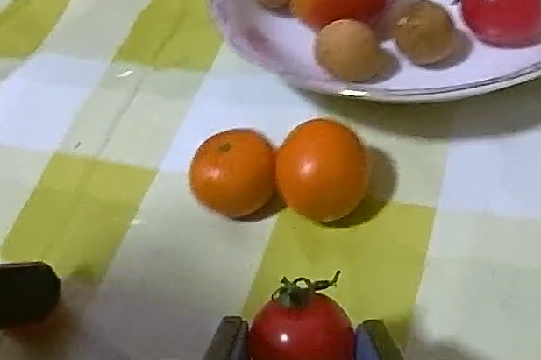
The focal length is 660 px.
How wide is the brown round fruit at (426,35), so I know how far to open the claw (millimeters)?
Answer: 24
Give the depth of the brown round fruit at (426,35) relative to the camera. I need it in millimeters.
Answer: 244
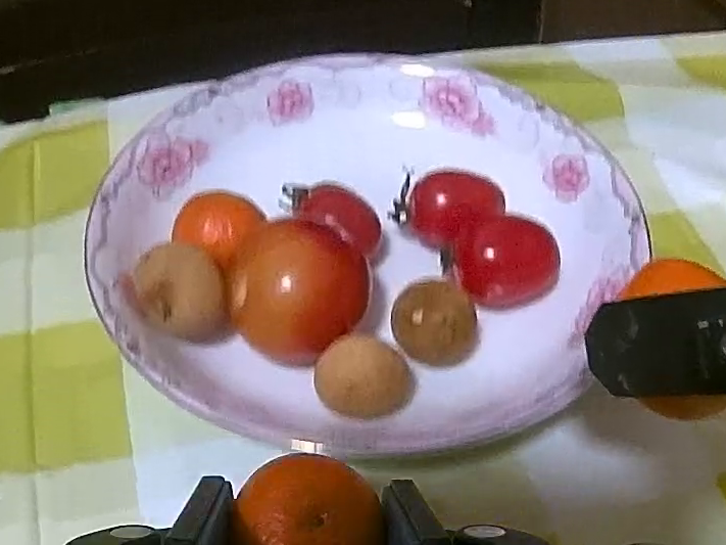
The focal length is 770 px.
How wide is the flowered white plate at (363,123), so I know how far to open the claw (millimeters)?
Answer: 178
Give the depth of the brown round fruit at (436,321) relative to the camera. I need it in millimeters.
Answer: 222
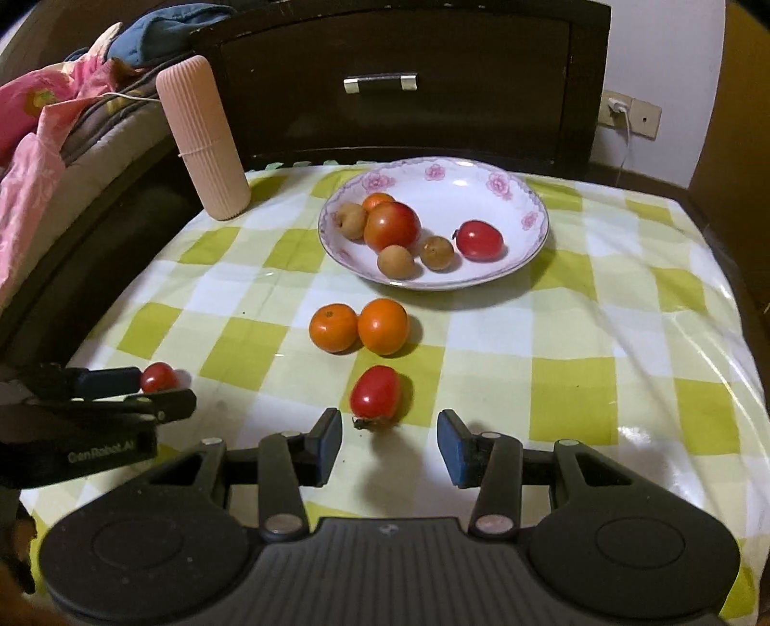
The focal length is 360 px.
Give the depth of the brown round fruit at (437,251) relative to the camera. I need it in millimeters.
Answer: 249
